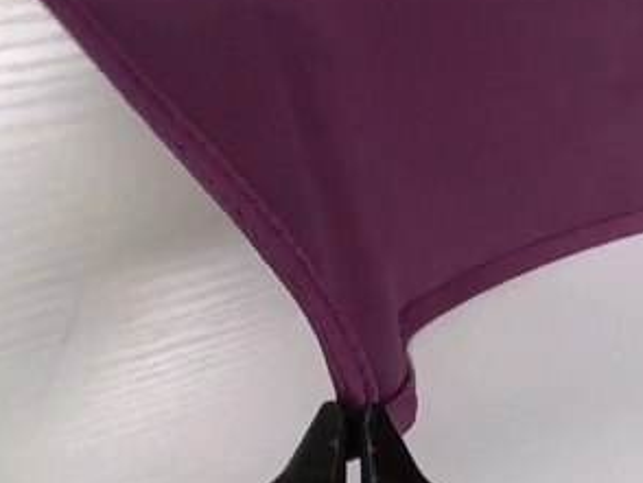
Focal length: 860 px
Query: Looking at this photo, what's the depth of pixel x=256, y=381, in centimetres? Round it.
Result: Close to 29 cm.
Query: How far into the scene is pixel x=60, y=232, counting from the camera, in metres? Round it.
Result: 0.26 m from the camera.
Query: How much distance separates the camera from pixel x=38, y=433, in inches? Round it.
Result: Pixel x=38, y=433 sits about 11 in away.
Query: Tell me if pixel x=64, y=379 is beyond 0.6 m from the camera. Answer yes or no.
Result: No
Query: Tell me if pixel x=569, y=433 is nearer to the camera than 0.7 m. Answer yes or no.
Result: Yes
